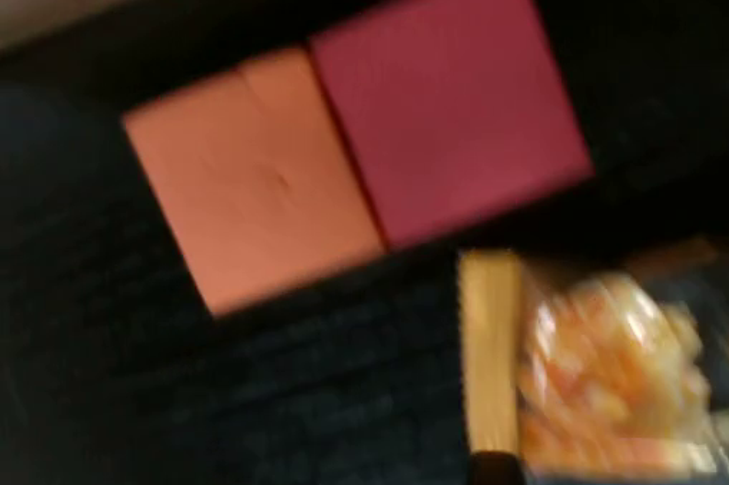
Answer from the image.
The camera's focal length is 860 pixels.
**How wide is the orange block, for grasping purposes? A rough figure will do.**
35 millimetres.

